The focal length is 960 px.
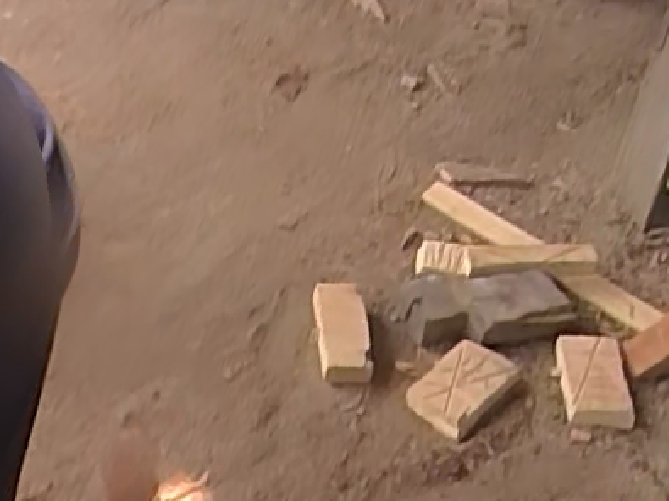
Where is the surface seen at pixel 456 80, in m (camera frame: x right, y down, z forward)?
(0.161, -0.225, 1.264)

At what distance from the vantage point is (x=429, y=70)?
4.321 ft

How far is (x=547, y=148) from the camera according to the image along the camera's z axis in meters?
1.147

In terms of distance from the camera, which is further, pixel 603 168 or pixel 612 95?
pixel 612 95

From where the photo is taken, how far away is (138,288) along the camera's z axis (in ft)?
3.112

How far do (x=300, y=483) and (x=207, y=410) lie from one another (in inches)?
4.26

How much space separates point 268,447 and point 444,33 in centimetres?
86.3

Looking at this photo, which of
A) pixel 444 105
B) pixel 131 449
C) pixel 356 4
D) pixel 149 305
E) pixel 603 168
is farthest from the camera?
pixel 356 4

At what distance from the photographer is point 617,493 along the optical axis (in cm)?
77.0

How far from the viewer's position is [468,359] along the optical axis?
0.846 metres

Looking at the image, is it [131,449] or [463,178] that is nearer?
[131,449]

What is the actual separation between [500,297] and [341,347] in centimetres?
16.0

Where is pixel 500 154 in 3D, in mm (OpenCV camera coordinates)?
(194, -112, 1116)

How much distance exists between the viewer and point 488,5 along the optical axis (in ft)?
4.784

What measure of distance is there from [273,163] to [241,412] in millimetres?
365

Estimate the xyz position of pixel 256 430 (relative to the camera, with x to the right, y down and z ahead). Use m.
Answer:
(-0.063, 0.146, 0.776)

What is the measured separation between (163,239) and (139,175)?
105 millimetres

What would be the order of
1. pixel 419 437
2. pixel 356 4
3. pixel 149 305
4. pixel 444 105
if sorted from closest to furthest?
pixel 419 437
pixel 149 305
pixel 444 105
pixel 356 4

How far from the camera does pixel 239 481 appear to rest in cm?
74.1

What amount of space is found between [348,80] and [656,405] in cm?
67.6

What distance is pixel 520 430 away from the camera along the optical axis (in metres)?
0.816

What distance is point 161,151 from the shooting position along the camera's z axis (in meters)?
1.107

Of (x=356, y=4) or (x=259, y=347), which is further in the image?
(x=356, y=4)
